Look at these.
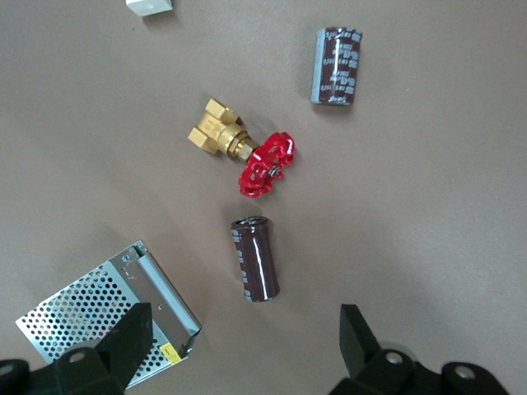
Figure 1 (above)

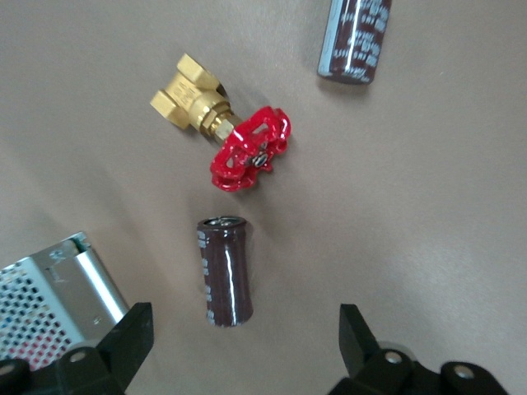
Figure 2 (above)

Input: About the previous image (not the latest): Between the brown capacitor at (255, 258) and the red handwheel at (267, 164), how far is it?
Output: 7.4 cm
